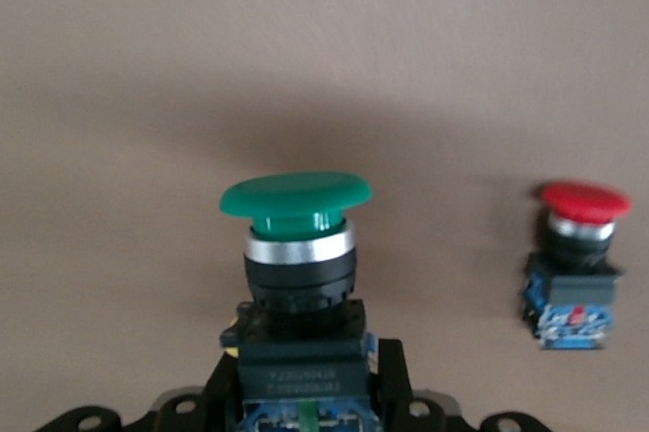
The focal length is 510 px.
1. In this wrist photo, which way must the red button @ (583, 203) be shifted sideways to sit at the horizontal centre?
Left.
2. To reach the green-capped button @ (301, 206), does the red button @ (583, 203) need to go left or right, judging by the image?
Left.
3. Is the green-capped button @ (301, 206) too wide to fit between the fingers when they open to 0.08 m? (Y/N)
N.
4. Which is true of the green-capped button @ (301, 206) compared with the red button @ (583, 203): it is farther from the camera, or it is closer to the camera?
Closer.
